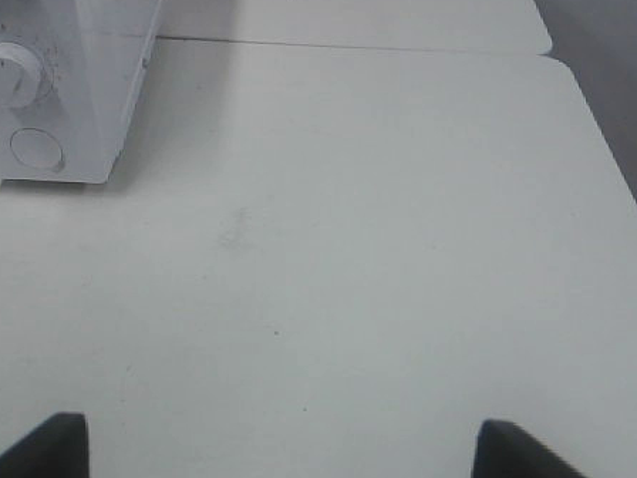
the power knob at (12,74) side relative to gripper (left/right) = left
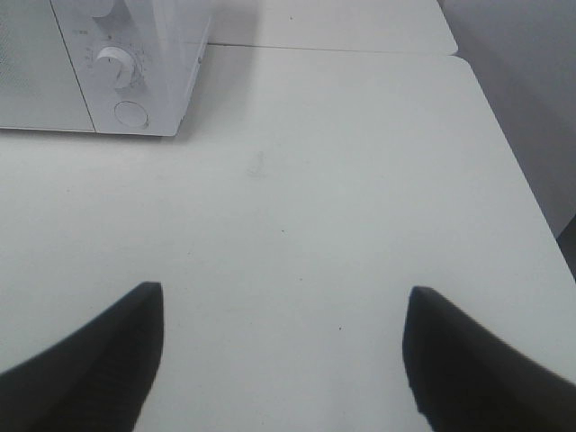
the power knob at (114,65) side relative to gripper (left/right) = left
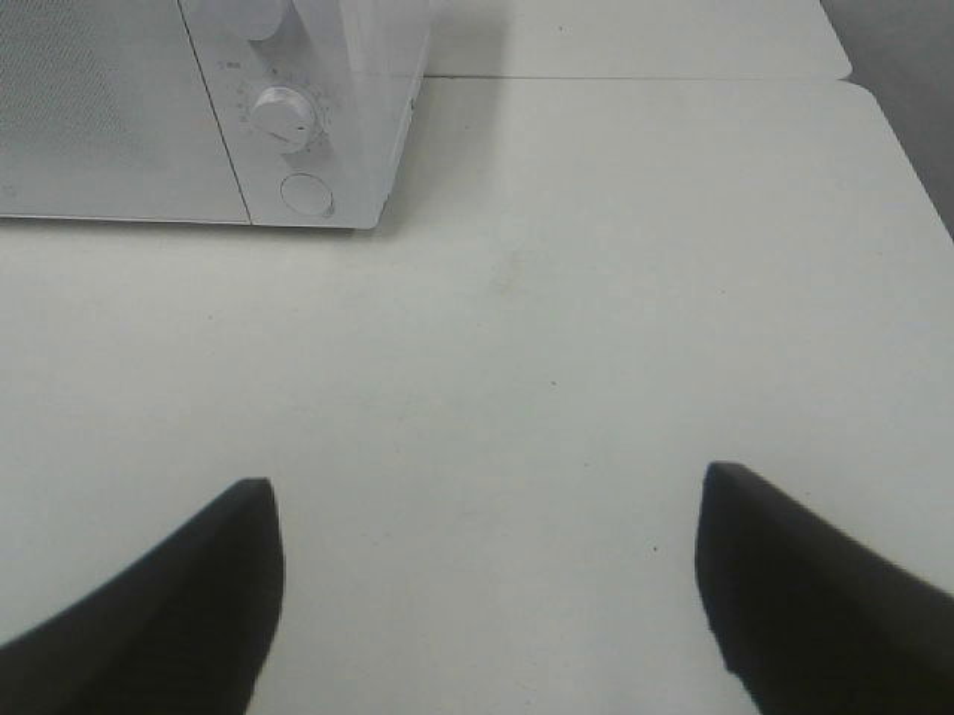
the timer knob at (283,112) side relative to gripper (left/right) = left
